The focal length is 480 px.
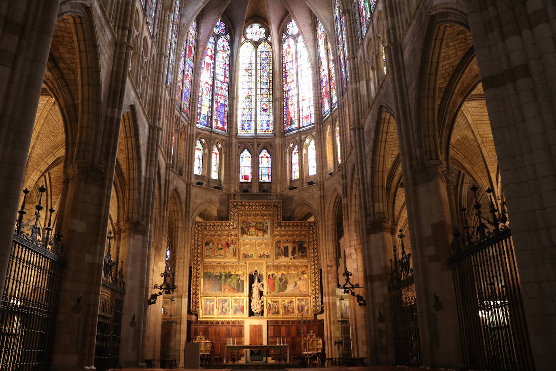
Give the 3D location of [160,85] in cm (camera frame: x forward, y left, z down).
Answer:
(2336, 579, -489)

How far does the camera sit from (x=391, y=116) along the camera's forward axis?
62.0 feet

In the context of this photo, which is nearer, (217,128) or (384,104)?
(384,104)

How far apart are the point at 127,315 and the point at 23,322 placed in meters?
7.99

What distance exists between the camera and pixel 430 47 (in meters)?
14.8

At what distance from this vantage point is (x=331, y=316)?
1114 inches

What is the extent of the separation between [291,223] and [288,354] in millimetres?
8033

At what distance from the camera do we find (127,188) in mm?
20562

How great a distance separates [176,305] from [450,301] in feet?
62.2

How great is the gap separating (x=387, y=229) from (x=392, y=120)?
468 centimetres

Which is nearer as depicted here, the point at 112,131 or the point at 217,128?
the point at 112,131

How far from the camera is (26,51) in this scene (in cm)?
938

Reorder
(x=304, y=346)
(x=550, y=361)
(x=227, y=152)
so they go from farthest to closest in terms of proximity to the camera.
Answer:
(x=227, y=152), (x=304, y=346), (x=550, y=361)

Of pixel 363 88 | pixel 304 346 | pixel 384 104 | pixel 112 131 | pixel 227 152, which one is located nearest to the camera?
pixel 112 131

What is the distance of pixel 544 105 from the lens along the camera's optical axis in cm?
866

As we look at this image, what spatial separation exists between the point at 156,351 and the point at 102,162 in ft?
40.5

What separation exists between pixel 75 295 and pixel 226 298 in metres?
16.7

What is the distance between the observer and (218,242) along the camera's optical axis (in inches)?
1209

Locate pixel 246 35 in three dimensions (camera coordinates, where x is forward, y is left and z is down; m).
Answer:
(37.66, 2.51, -11.86)

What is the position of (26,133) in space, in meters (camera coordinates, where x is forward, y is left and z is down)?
(9.04, 4.77, -0.99)

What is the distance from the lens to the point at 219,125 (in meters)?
34.7

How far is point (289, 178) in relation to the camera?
33.7m

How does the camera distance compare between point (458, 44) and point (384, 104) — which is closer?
point (458, 44)
